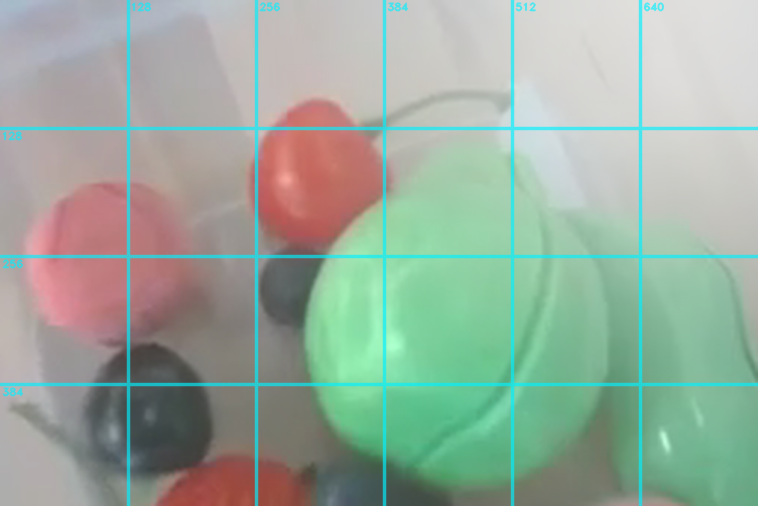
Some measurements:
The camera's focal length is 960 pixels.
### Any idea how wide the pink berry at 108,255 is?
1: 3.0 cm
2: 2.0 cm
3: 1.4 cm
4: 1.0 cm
1

